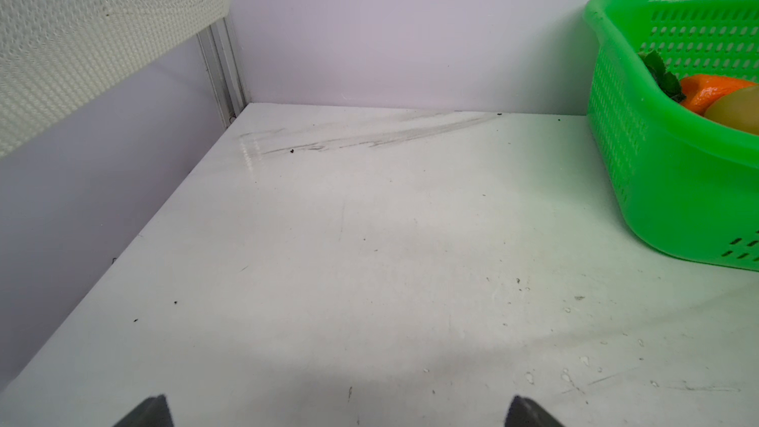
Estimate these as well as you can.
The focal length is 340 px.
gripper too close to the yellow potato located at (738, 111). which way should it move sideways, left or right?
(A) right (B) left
(B) left

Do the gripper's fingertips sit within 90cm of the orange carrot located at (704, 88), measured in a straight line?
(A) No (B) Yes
(B) Yes

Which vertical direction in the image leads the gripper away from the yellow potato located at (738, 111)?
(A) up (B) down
(B) down

